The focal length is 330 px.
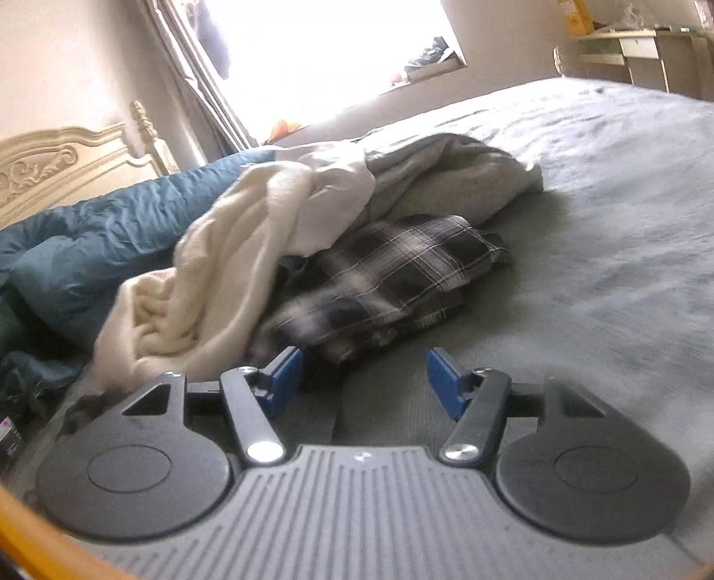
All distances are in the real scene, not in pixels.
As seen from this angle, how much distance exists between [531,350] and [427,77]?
2090 mm

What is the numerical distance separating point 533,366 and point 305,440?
0.142 m

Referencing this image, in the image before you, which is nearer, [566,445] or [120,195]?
[566,445]

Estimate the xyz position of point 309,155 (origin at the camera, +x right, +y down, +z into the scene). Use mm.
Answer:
(-65, -146, 358)

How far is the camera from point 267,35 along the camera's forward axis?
1881mm

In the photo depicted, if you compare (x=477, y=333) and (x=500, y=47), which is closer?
(x=477, y=333)

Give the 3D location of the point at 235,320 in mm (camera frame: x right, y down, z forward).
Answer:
(-115, 32, 276)

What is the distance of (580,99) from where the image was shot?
64.9cm

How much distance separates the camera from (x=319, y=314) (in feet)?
0.771

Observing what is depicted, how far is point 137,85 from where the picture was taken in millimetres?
1376

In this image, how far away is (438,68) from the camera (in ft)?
5.788

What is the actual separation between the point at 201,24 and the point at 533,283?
2.581 m

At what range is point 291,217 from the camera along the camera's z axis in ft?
0.992

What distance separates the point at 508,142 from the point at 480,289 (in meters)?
0.405

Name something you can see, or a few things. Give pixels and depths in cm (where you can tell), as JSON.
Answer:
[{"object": "cream fleece garment", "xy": [222, 267], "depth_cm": 35.1}, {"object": "bright window", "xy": [321, 53]}, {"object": "grey bed sheet", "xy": [602, 232], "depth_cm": 23.8}, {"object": "desk", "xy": [638, 48]}, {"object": "light grey garment", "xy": [451, 178], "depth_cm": 33.4}, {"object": "black-and-white plaid garment", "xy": [393, 272], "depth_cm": 25.9}]

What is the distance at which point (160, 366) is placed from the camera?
27.7 cm

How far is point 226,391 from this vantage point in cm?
8.1

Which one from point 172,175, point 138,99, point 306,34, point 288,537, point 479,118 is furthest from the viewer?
point 306,34
